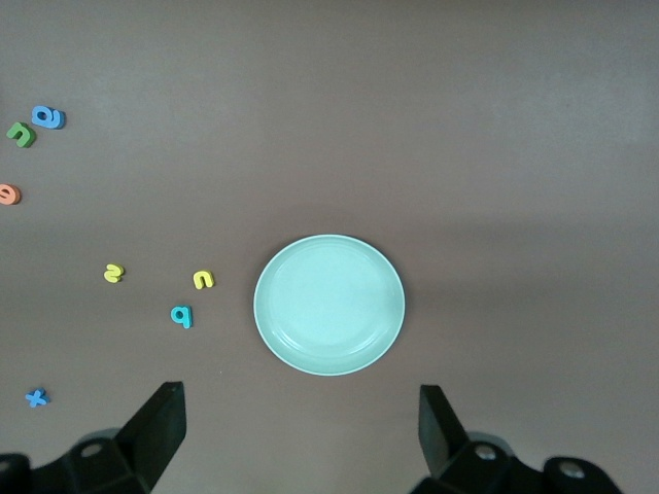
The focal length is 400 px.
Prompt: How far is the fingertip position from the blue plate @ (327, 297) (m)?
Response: 0.381

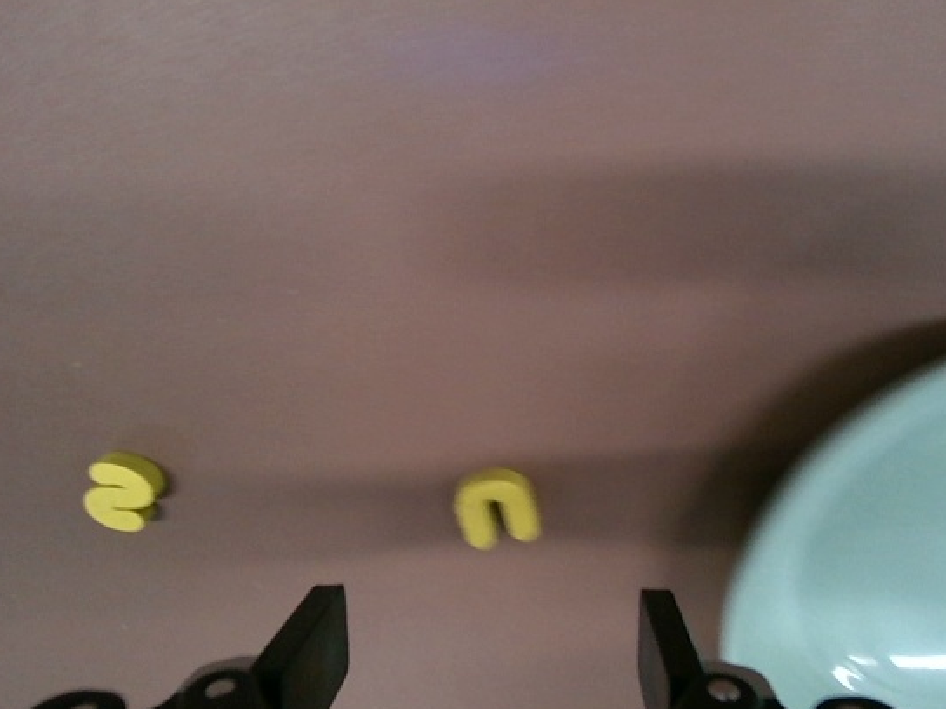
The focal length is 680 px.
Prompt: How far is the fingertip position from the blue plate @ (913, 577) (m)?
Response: 0.153

